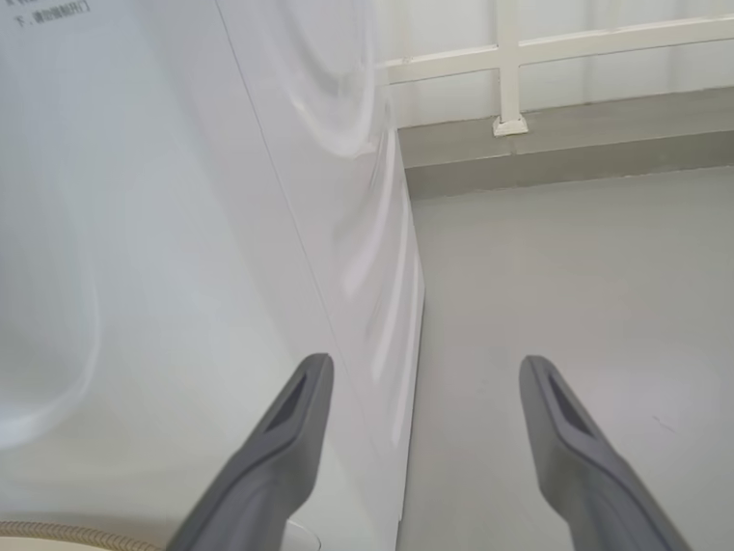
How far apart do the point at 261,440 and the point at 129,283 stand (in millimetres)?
188

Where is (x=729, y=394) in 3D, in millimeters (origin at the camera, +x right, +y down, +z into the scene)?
(422, 136, 499)

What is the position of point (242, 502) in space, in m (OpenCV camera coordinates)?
(-0.019, 0.034, 0.069)

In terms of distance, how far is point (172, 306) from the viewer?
0.811ft

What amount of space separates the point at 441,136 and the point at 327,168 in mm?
844

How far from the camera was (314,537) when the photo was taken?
0.385 meters

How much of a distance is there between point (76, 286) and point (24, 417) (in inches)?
6.22

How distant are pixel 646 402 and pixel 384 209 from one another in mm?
380

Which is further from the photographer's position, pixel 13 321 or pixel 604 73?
pixel 604 73

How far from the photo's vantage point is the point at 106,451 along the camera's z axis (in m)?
0.340

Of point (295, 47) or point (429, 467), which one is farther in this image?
point (429, 467)

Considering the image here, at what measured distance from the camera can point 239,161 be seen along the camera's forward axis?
0.726 feet

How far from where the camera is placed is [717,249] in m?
0.717

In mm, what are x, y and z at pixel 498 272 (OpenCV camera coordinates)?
(221, -5, 791)

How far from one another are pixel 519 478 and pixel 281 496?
0.472m

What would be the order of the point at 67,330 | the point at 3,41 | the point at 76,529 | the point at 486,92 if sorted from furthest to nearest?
the point at 486,92
the point at 76,529
the point at 67,330
the point at 3,41

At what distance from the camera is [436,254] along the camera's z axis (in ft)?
2.878

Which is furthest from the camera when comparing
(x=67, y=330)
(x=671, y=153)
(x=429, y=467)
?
(x=671, y=153)

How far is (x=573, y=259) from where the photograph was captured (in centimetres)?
78.2

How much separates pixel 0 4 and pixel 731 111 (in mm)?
1170

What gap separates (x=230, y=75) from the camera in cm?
22.0

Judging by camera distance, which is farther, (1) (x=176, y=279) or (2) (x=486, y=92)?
(2) (x=486, y=92)

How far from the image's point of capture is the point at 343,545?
39.0cm
